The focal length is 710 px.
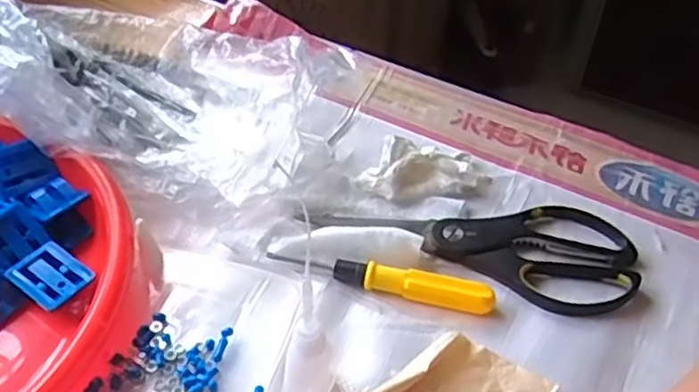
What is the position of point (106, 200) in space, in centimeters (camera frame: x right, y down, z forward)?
(-15.7, 0.3, 46.0)

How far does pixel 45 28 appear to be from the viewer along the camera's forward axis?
0.537m

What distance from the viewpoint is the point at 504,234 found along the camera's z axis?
481 mm

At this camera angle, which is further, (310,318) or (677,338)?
(677,338)

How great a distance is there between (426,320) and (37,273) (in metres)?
0.243

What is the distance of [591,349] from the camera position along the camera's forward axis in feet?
1.415

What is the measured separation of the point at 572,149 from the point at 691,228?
10.7cm

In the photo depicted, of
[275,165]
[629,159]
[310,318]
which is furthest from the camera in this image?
[629,159]

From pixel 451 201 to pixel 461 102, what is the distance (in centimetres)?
12.9

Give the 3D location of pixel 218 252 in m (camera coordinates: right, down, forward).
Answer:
(-0.085, 0.037, 0.465)

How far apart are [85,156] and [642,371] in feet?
1.247

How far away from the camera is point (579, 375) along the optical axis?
1.370ft

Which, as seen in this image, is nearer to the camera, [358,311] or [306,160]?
[358,311]

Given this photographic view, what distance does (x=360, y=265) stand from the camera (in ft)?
1.498

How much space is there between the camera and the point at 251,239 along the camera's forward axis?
18.68 inches

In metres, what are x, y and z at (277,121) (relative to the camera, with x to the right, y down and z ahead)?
(-0.052, -0.054, 0.516)

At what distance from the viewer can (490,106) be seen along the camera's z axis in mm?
600

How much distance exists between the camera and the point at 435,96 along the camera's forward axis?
60.7cm

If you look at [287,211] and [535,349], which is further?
[287,211]

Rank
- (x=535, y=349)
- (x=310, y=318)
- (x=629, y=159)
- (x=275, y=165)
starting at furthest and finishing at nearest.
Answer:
(x=629, y=159) → (x=275, y=165) → (x=535, y=349) → (x=310, y=318)

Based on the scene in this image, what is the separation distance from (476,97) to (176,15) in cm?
31.3

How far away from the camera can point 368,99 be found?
1.945 feet

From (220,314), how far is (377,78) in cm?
27.4
